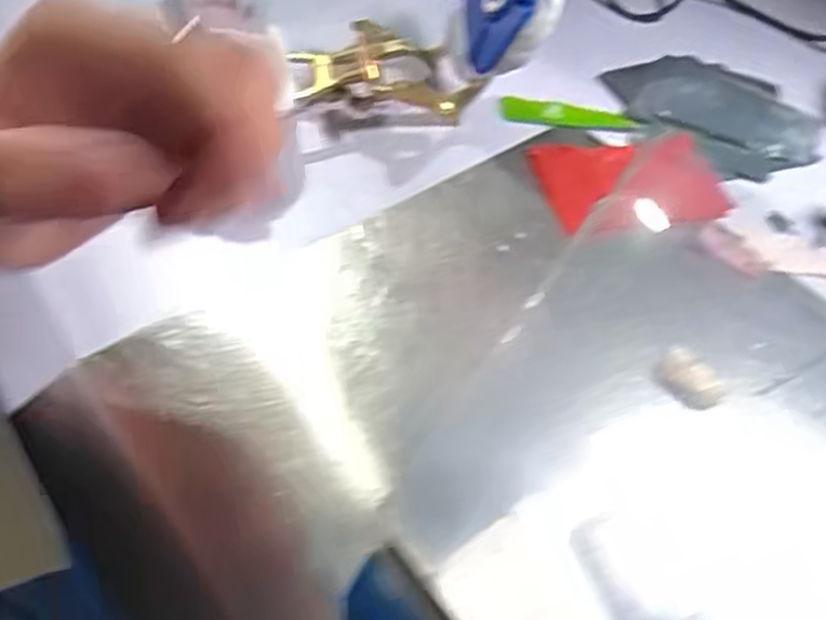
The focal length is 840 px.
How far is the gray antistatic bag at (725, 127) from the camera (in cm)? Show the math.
Edge pixels: (600, 77), (818, 157)
Real span ≈ 12.2 cm
Apparent span = √((818 − 600)² + (157 − 77)²) = 232 px
Distance from the camera = focal length × real span / apparent span = 840 × 12.2 / 232 = 44.2 cm
